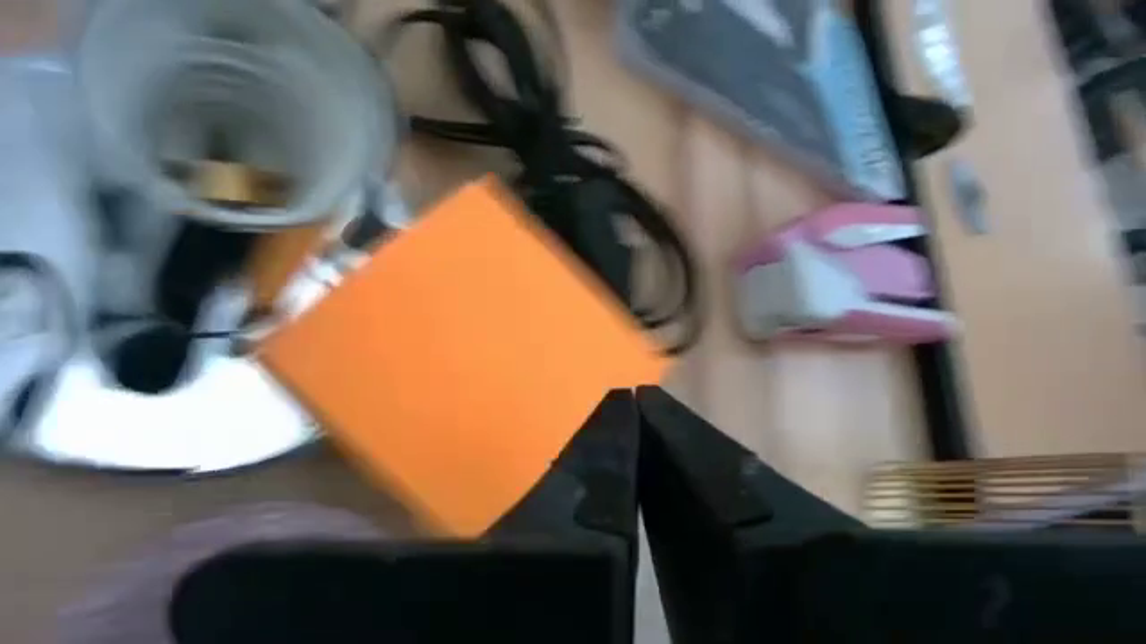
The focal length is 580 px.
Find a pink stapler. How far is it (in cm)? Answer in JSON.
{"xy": [833, 287], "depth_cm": 24.0}
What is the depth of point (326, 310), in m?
0.12
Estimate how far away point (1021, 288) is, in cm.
52.9
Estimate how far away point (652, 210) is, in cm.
21.4
